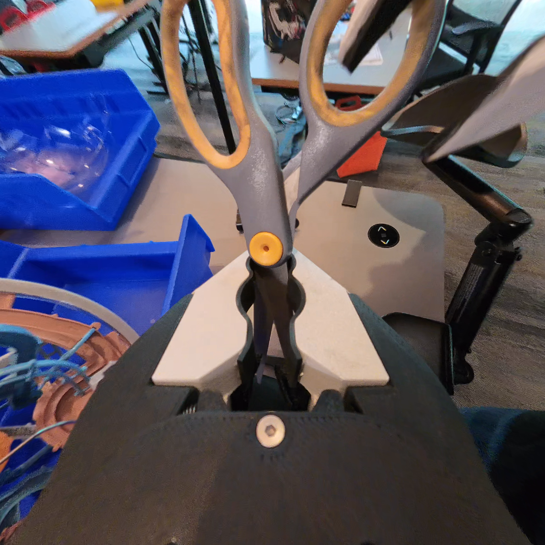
Tell me the distance from the camera to the spot at column 347, row 101.
(A) 1.0m (B) 1.6m
(B) 1.6m
Estimate the distance from the camera to the spot at column 77, row 10.
(A) 1.1m (B) 1.7m
(B) 1.7m
Is the spot at column 205, row 382 or the spot at column 159, row 502 the nearer one?
(A) the spot at column 205, row 382 (B) the spot at column 159, row 502
(B) the spot at column 159, row 502
Please identify which of the spot at column 336, row 264 and the spot at column 64, row 62 is nearest the camera.
(A) the spot at column 336, row 264 (B) the spot at column 64, row 62
(A) the spot at column 336, row 264
The spot at column 71, row 53 is how far from the camera?
(A) 1.4m (B) 2.2m (C) 3.5m
(A) 1.4m
Quick check: how far is the spot at column 64, row 62 from the spot at column 347, row 101?
(A) 0.8m (B) 0.5m (C) 1.9m (D) 1.3m
(C) 1.9m
